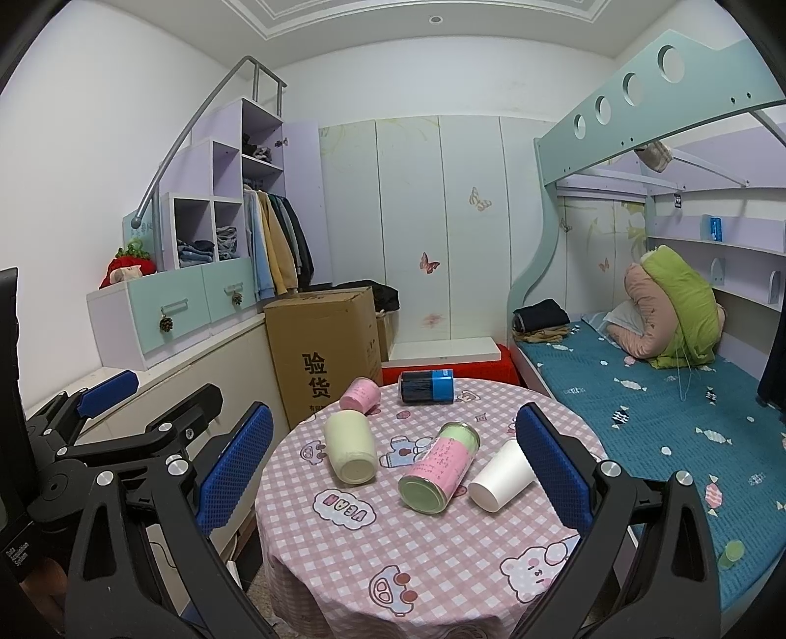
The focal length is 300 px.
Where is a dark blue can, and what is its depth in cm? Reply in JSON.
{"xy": [426, 386], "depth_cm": 58.9}
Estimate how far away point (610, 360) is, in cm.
121.8
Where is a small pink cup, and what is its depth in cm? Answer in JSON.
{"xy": [361, 394], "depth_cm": 57.6}
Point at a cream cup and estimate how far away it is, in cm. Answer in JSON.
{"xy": [350, 446], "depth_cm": 39.3}
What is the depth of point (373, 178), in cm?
173.2
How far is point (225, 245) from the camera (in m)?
1.238
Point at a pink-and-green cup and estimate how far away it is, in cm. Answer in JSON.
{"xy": [439, 466], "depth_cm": 33.7}
